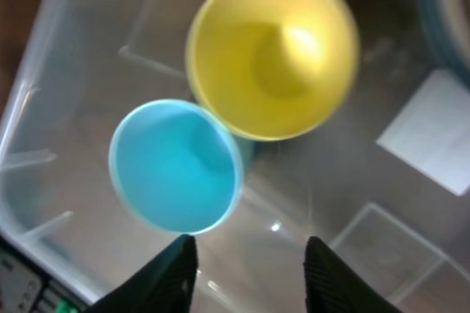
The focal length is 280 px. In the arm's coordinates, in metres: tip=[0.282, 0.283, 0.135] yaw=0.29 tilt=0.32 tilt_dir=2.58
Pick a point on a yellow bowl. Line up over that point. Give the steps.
Yellow bowl: pixel (271, 50)
Going straight down, the gripper lands at: (285, 165)
Error right in the image ≈ -0.013 m
Error up in the image ≈ 0.089 m
Image right, in the arm's axes = (cos(yaw), sin(yaw)) = (cos(0.29), sin(0.29)) = (0.958, 0.286)
Image up, in the arm's axes = (-sin(yaw), cos(yaw)) = (-0.286, 0.958)
Move = error right · image right + error up · image up = -0.013 · (0.958, 0.286) + 0.089 · (-0.286, 0.958) = (-0.038, 0.082) m
New position = tip + move = (0.282, 0.283) + (-0.038, 0.082) = (0.244, 0.365) m
Distance to move = √((-0.038)² + 0.082²) = 0.090 m
Lined up before the move (within 0.02 m)? 0.090 ≥ 0.02, so no
